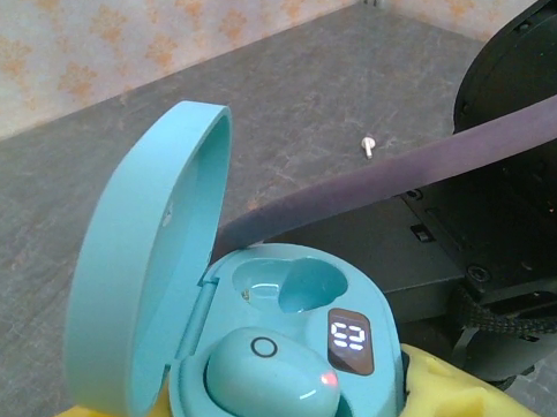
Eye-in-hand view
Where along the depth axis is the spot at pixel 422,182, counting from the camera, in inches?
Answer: Looks like 3.3 in.
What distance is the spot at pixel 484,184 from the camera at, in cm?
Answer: Approximately 16.0 cm.
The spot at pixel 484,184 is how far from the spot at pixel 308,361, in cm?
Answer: That's roughly 11.9 cm.
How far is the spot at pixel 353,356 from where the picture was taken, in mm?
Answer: 79 mm or so.
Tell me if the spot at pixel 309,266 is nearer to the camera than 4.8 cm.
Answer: no
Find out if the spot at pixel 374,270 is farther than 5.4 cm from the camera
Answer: yes
